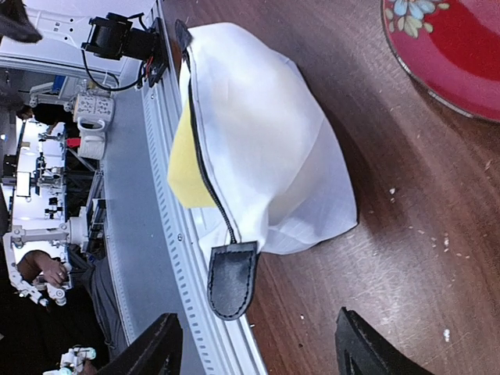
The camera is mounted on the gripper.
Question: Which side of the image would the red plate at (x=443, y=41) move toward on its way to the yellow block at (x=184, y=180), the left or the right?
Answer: left

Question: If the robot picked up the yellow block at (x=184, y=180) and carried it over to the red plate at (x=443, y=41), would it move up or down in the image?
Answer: up

